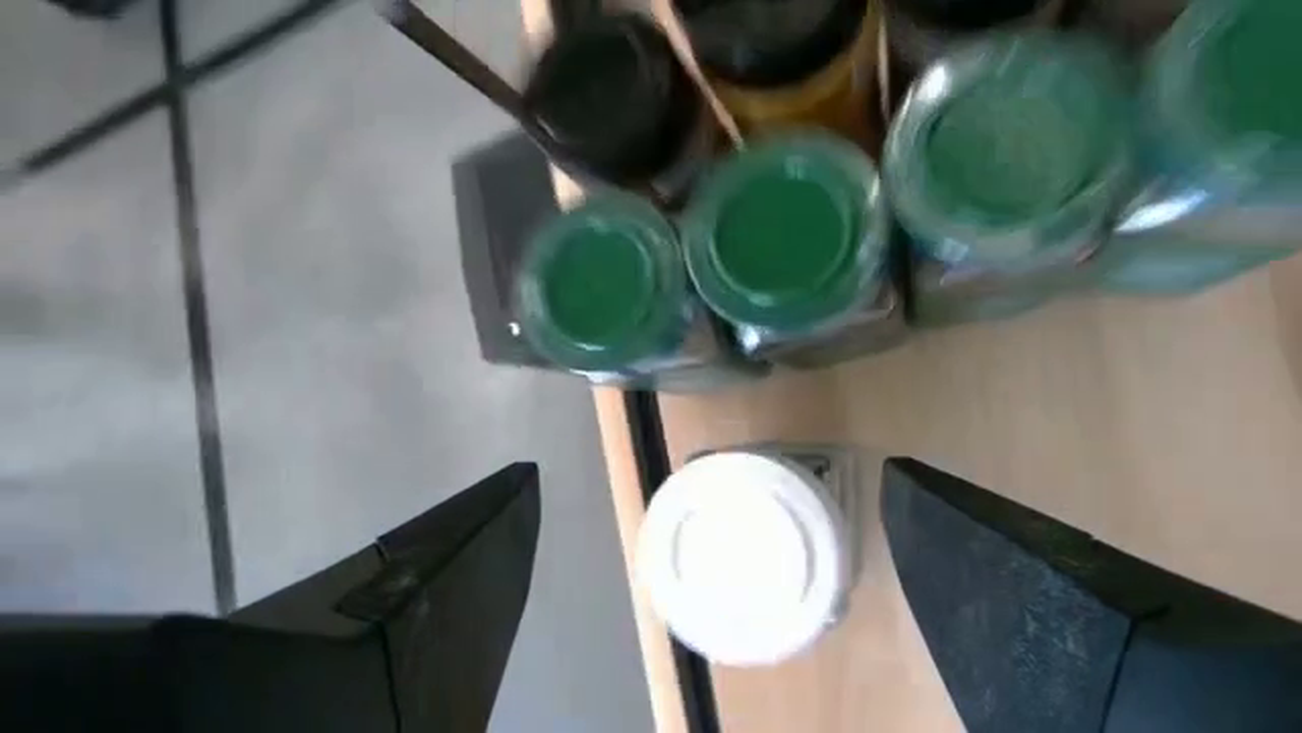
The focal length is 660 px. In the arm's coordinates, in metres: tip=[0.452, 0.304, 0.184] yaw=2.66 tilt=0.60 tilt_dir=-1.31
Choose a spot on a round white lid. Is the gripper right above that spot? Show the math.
Round white lid: pixel (743, 554)
Where the gripper would land: (769, 474)
Error right in the picture ≈ -0.005 m
Error up in the picture ≈ -0.018 m
Picture right, in the arm's axes = (cos(yaw), sin(yaw)) = (cos(2.66), sin(2.66)) = (-0.886, 0.463)
Picture up, in the arm's axes = (-sin(yaw), cos(yaw)) = (-0.463, -0.886)
Move = error right × picture right + error up × picture up = -0.005 × (-0.886, 0.463) + (-0.018) × (-0.463, -0.886) = (0.013, 0.014) m
New position = tip + move = (0.452, 0.304) + (0.013, 0.014) = (0.465, 0.318) m
Distance to move = √(0.013² + 0.014²) = 0.019 m
Lined up (within 0.02 m)? 0.019 < 0.02, so yes
